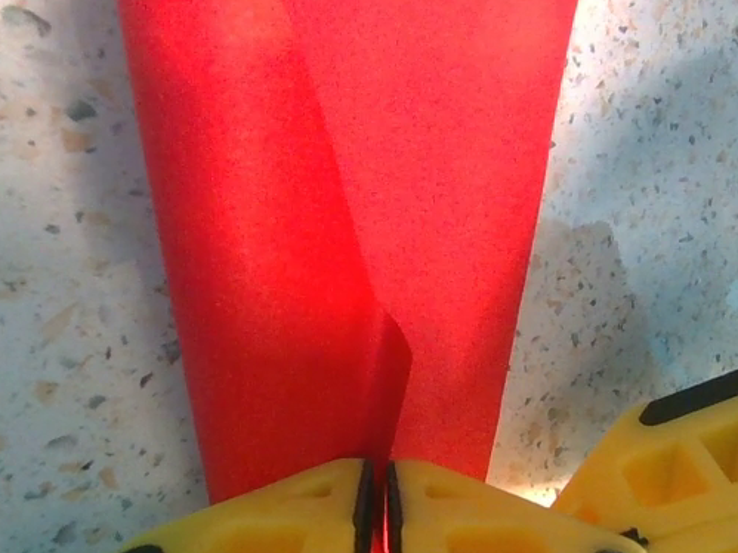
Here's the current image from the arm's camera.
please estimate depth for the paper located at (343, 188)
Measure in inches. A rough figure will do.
3 inches
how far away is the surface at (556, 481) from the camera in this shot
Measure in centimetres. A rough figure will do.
12 centimetres
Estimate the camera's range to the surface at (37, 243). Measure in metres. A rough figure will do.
0.07 metres
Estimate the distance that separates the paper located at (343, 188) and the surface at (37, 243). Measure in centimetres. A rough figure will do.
4 centimetres
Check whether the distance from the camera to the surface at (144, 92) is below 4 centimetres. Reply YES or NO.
NO
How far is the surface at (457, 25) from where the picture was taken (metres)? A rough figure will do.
0.09 metres
